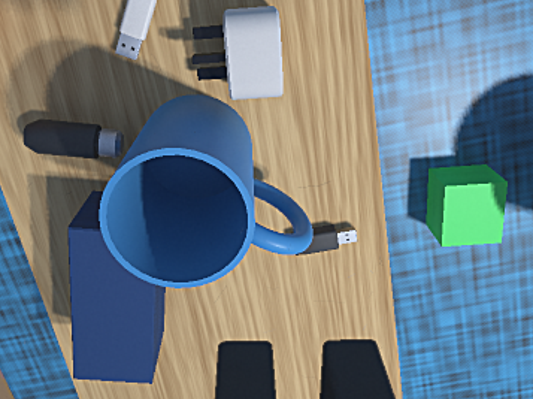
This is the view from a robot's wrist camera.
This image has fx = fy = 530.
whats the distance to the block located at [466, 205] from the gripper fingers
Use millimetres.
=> 227 mm
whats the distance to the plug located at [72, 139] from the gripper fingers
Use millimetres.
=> 223 mm
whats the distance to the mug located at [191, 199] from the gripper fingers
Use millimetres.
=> 220 mm
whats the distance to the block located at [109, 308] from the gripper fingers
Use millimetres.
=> 212 mm
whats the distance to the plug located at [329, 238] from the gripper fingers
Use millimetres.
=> 224 mm
